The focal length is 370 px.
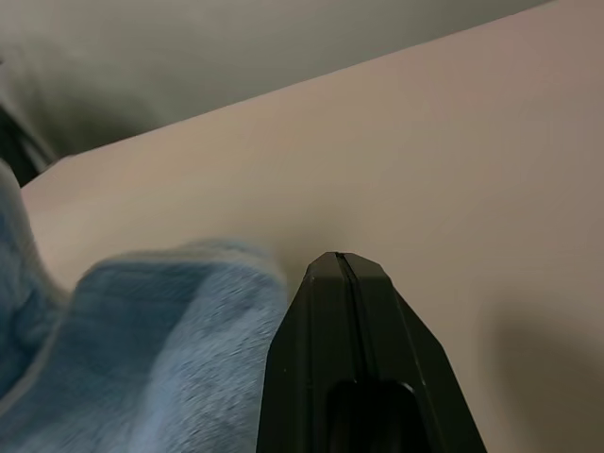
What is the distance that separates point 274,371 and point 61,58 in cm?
101.0

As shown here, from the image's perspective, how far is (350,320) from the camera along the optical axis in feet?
0.22

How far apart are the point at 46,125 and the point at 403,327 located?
105.7cm

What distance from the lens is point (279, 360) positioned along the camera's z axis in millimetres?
63

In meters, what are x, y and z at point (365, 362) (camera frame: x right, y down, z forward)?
(0.011, 0.022, 0.060)

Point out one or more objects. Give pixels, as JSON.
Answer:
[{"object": "towel", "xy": [142, 359]}]

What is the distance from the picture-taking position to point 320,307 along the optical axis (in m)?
0.07

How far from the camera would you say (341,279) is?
0.07 meters

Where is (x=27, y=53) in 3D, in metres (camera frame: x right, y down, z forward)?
(-0.606, -0.390, 0.828)

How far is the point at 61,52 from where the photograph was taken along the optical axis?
819mm

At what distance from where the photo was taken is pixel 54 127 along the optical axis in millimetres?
883

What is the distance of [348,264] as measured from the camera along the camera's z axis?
3.26 inches

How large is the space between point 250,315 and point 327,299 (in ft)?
0.14

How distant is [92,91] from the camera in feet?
2.78
